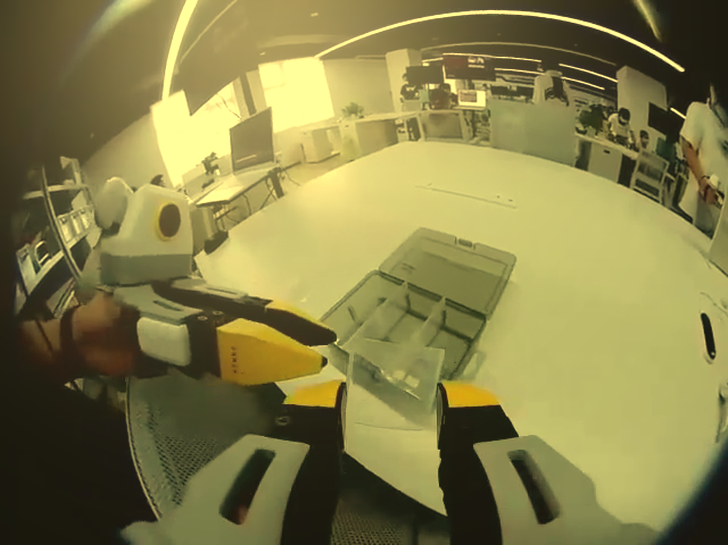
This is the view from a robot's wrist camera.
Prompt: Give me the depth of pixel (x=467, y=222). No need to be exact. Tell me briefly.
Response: 47 cm or so.

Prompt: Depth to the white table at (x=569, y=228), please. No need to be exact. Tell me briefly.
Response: Roughly 41 cm.

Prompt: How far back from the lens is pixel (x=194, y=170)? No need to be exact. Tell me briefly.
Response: It's 177 cm away.

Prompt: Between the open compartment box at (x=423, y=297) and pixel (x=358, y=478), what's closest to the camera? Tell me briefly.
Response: The nearer one is pixel (x=358, y=478).

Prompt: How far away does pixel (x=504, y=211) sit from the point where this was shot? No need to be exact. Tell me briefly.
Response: 49 cm or so.

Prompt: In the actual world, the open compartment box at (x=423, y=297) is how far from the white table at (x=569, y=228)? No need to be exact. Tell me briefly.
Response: roughly 41 cm

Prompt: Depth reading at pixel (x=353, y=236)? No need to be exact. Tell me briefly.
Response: 50 cm.

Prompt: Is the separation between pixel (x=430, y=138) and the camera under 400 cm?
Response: Yes.

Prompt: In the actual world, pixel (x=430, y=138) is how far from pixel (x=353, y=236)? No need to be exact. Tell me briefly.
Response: They're about 203 cm apart.

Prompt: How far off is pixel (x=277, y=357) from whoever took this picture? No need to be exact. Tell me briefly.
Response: Roughly 10 cm from the viewpoint.

